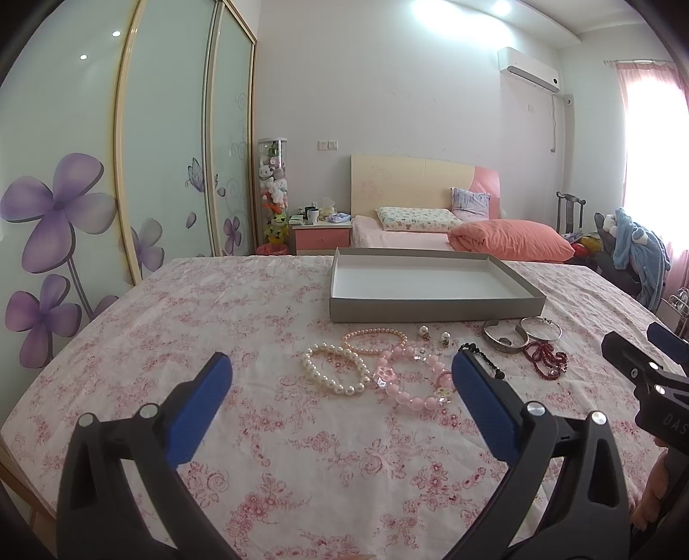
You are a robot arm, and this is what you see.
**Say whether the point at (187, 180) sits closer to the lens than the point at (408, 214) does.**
Yes

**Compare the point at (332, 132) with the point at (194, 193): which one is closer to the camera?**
The nearer one is the point at (194, 193).

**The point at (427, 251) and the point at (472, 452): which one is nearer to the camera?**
Pretty sure it's the point at (472, 452).

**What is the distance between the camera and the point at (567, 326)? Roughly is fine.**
The depth is 12 inches.

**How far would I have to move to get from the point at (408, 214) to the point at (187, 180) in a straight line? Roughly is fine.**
The distance is about 62 inches.

